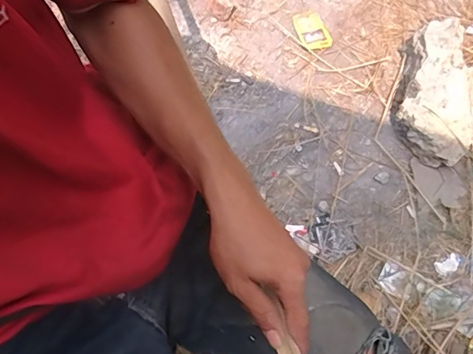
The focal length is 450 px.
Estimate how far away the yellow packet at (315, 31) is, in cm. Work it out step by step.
Edges: (305, 12), (319, 50)
Real span ~ 9.3 cm
Span in the image = sqrt((319 - 305)**2 + (50 - 12)**2) = 40 px
Depth = focal length * real span / span in the image = 450 * 9.3 / 40 = 104.6 cm
